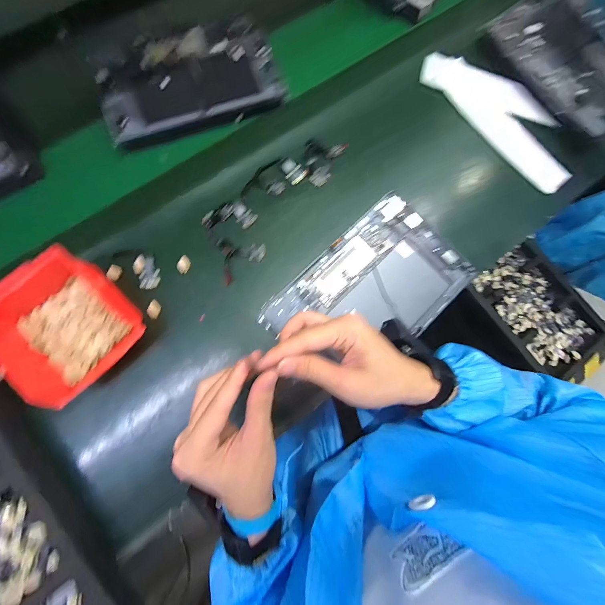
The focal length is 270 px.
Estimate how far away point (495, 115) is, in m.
0.439
